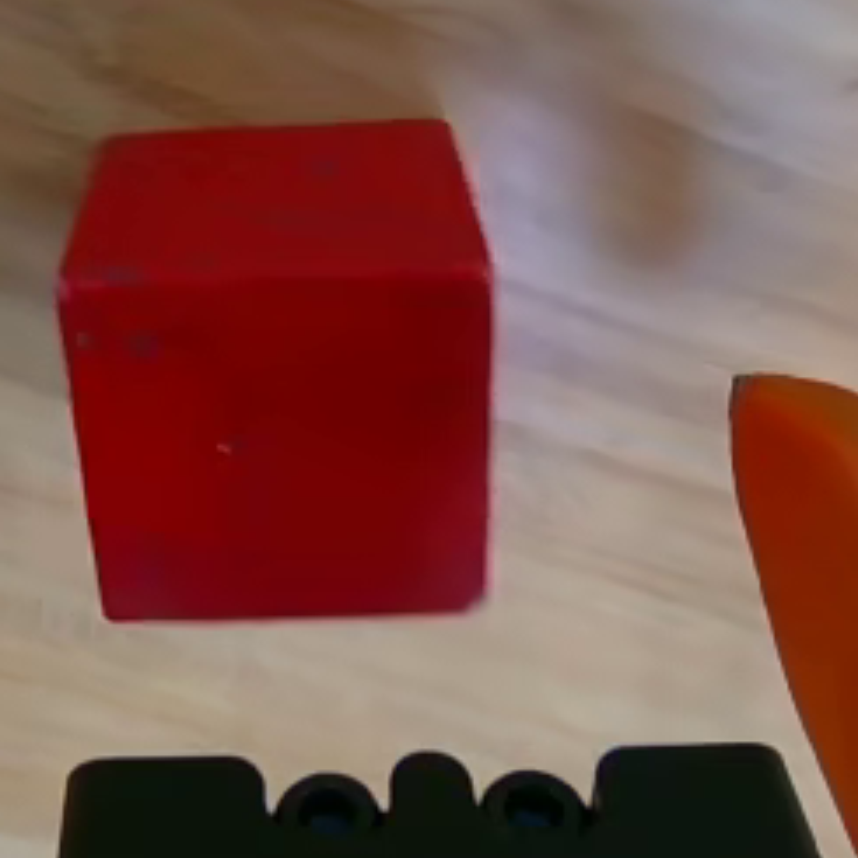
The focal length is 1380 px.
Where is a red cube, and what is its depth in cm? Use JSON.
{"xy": [274, 288], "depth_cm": 12.3}
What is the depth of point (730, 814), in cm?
7.6
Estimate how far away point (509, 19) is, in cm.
15.3
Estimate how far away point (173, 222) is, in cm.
13.5
